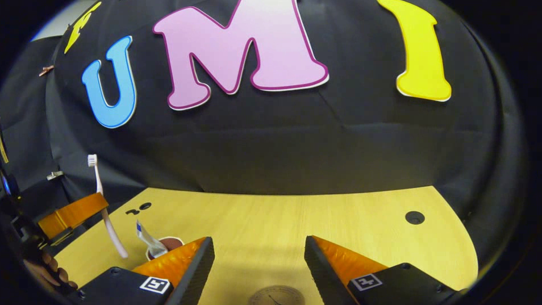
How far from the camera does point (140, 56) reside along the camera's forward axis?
32.5cm

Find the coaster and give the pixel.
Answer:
(276, 303)

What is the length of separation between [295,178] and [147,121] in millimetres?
456

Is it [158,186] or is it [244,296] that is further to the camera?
[158,186]

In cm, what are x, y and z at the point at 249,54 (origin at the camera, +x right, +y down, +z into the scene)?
(-3.9, -22.2, 31.3)

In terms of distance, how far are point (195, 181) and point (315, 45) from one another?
54.7cm

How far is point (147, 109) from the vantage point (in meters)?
0.410

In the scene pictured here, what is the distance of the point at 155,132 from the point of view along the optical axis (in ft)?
1.480

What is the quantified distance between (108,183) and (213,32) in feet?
2.632

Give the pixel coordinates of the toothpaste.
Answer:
[148, 237]

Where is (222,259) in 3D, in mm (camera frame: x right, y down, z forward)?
(-94, 247, 302)

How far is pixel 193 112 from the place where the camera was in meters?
0.401

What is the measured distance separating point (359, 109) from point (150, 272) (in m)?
0.420

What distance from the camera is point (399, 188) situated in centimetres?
42.7

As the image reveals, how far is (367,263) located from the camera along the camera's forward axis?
8.3cm

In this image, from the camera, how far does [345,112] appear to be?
354 mm

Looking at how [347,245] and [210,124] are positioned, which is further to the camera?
[210,124]

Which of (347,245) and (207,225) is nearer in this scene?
(347,245)

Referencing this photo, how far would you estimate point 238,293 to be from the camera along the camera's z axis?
21.6cm
